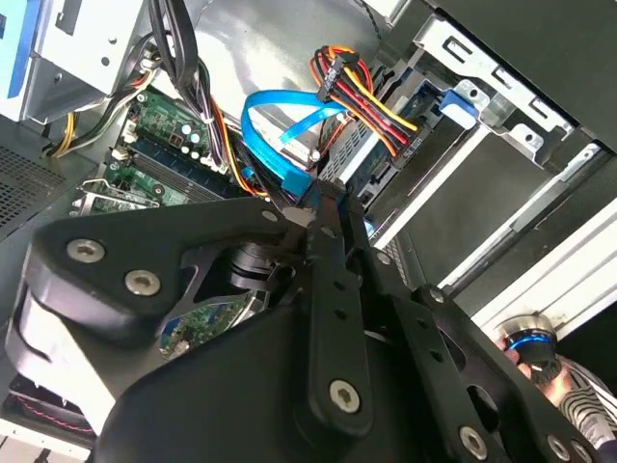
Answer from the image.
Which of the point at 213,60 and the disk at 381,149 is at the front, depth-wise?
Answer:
The disk at 381,149
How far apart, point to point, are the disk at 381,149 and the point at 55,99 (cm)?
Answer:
17.3 cm
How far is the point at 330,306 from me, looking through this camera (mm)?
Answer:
82 mm
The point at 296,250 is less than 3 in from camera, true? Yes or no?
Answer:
No
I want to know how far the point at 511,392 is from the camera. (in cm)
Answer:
9.1 cm
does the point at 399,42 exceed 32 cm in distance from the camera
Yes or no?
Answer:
No
